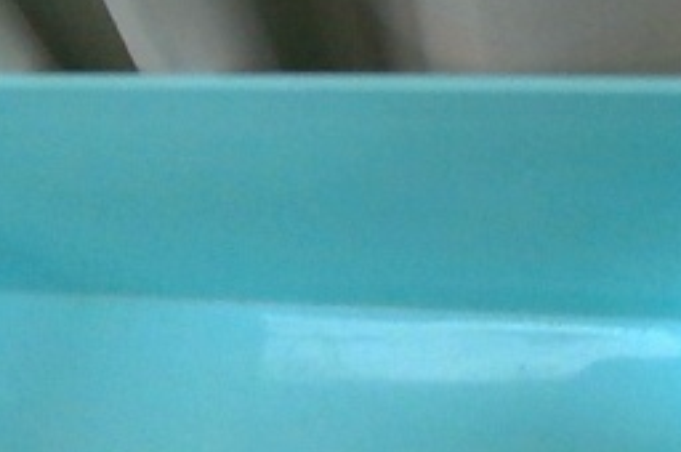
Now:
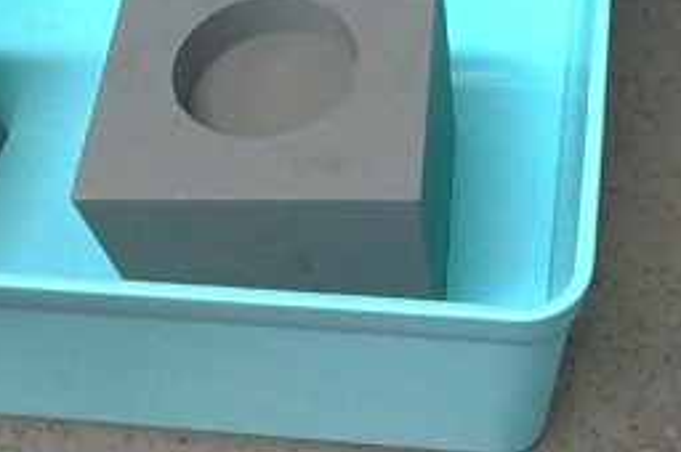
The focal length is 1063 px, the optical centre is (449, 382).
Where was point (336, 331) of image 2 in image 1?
out of view
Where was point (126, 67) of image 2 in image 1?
out of view
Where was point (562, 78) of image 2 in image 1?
out of view
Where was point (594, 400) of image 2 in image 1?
out of view
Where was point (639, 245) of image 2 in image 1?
out of view
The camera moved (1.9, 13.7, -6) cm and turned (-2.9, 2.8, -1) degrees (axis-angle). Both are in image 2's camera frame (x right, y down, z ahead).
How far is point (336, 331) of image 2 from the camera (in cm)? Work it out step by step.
Match in image 1: out of view, so can't triangulate
Depth ≈ 24.2 cm
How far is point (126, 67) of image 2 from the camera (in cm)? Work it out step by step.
Match in image 1: out of view, so can't triangulate
Depth ≈ 28.7 cm
